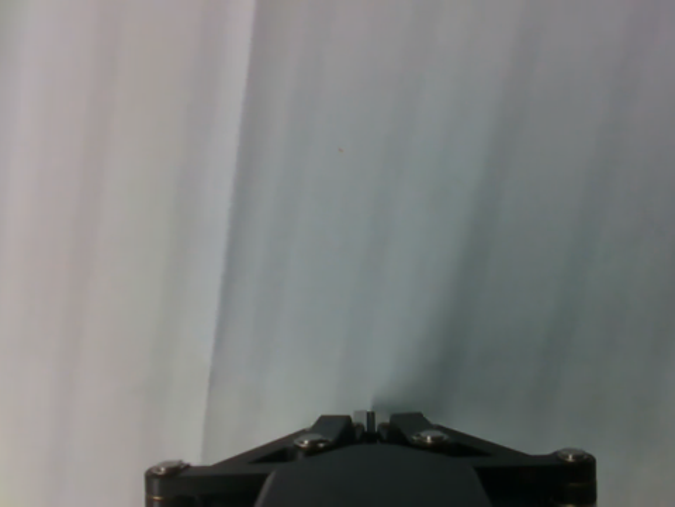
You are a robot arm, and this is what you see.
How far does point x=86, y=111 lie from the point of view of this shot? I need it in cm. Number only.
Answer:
26.2
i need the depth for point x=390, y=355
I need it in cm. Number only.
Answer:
26.3
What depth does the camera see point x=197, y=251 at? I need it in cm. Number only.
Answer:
26.6
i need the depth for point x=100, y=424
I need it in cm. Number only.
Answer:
28.5
